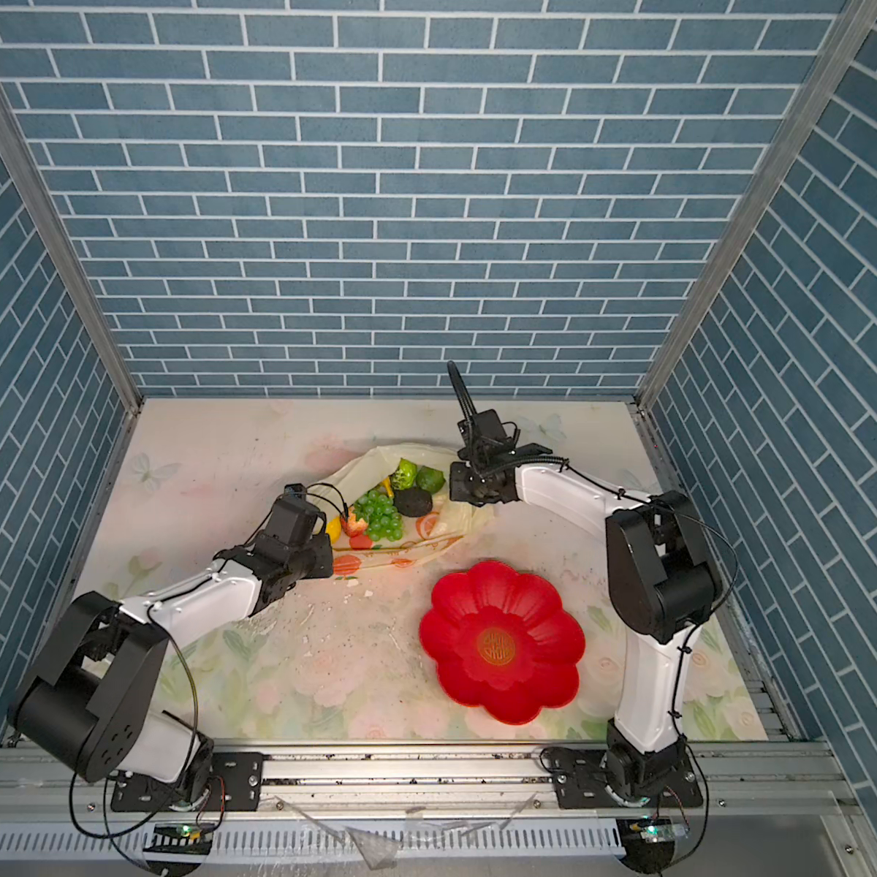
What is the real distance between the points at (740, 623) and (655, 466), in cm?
33.9
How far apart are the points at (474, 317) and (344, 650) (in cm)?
68.8
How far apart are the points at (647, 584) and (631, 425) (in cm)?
76.6
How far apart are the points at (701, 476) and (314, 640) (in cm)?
82.6
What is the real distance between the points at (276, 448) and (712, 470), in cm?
87.3
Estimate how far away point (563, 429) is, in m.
1.189
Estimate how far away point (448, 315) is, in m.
1.099
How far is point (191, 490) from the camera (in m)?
1.070
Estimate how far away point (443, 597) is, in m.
0.895
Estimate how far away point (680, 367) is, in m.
1.151
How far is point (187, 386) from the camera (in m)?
1.249
